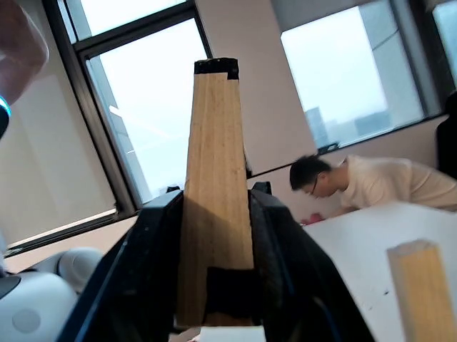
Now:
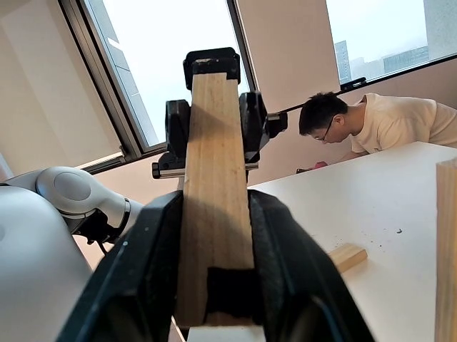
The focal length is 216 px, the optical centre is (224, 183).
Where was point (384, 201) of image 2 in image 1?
[374, 259]
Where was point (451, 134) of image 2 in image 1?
[430, 189]
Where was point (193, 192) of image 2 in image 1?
on the gripper
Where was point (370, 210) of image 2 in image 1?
[362, 268]
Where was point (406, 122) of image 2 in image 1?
[386, 179]
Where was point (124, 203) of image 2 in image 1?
hidden
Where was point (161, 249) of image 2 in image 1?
on the gripper
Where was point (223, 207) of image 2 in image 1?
moved
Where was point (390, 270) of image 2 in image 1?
[386, 333]
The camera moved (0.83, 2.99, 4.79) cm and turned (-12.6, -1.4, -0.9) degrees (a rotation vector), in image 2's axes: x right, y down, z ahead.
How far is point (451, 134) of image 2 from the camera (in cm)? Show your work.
Match in image 1: (430, 189)
Lens distortion: small
With the camera's turn undone = (430, 189) rotated by (12.6, 1.4, 0.9) degrees = (444, 144)
Parallax in y = 144 - 134 = 10 px
Pixels from centre = 144 - 183 = -39 px
Depth = (focal length * move down - pixels from centre * move ahead) / parallax = (216 * 2.99 - (-39) * 4.79) / 10 = (645.84 - (-186.81)) / 10 = 832.65 / 10 = 83.3 cm
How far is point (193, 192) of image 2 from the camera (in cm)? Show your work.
Match in image 1: it moves with the camera, so can't triangulate
Depth by eye: about 9.2 cm
